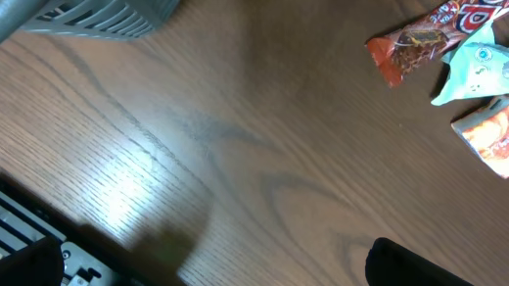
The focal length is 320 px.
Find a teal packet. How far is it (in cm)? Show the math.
Position in the image: (486, 74)
Edges: (472, 34), (481, 96)
Size in the image = √((481 - 472)² + (96 - 34)²) = 63 px
Real size ≈ 5.7 cm
Distance = focal length × real size / size in the image = 320 × 5.7 / 63 = 29.0 cm
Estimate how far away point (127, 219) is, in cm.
35.1
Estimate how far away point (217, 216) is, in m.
0.35
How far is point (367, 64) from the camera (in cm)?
32.0
